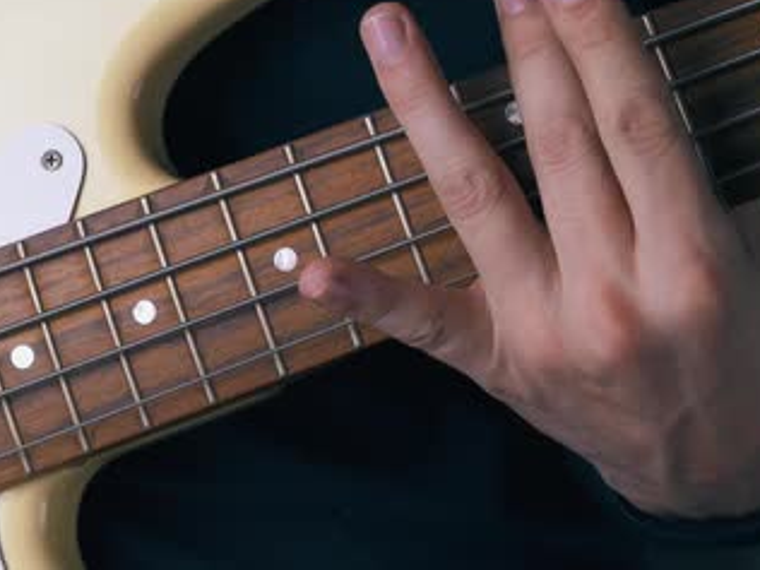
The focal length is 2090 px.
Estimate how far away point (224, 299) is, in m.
0.58
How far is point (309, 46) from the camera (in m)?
0.65
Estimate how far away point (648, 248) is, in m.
0.54
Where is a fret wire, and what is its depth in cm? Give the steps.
Pixel: (111, 325)
Opposite edges: (78, 222), (147, 426)
Size in pixels = √((147 − 78)² + (426 − 222)²) = 215 px
Physical size ≈ 6.0 cm
Distance from the camera = focal length × physical size ÷ size in pixels = 2090 × 6.0 ÷ 215 = 58.3 cm
